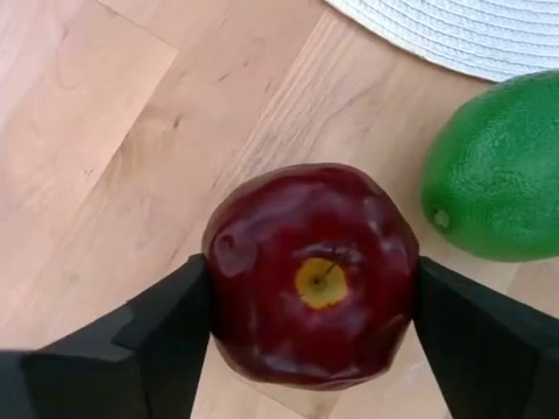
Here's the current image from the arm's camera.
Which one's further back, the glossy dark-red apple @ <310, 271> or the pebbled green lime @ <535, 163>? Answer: The more distant is the pebbled green lime.
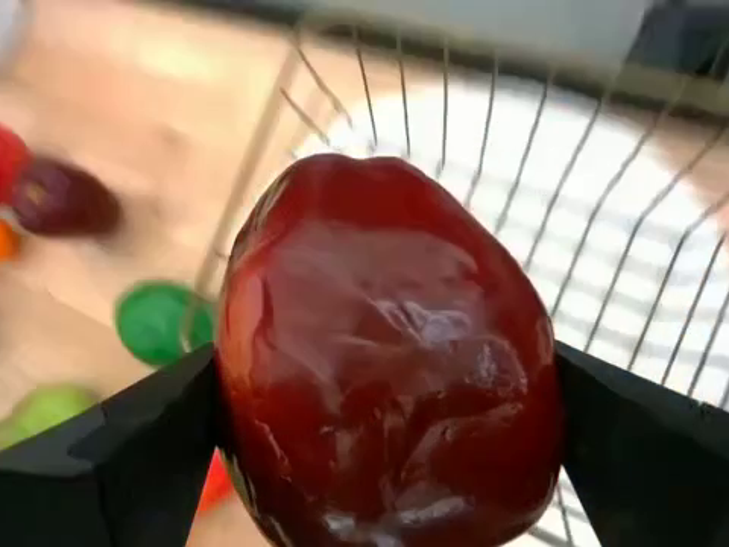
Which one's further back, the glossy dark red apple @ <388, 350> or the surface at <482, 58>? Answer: The more distant is the surface at <482, 58>.
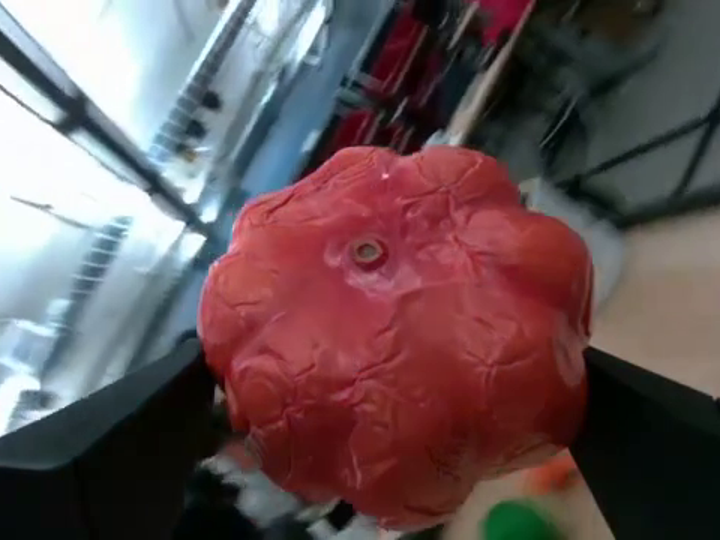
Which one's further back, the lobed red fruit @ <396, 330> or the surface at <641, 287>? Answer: The more distant is the surface at <641, 287>.
